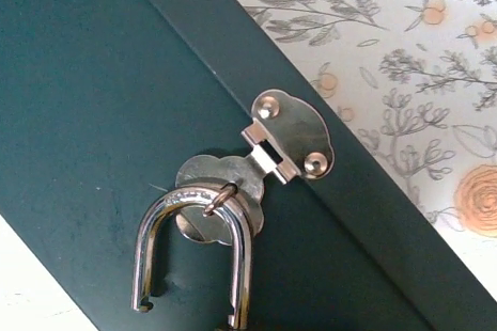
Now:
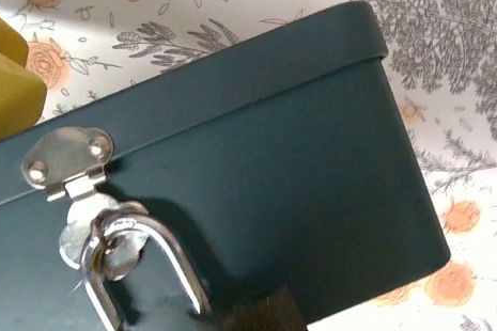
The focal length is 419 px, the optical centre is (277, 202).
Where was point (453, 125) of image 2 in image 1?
out of view
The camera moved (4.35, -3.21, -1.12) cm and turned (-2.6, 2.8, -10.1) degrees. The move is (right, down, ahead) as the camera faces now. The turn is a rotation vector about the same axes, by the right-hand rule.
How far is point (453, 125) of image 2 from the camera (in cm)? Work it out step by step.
In image 1: out of view, so can't triangulate
Estimated depth ≈ 23.4 cm
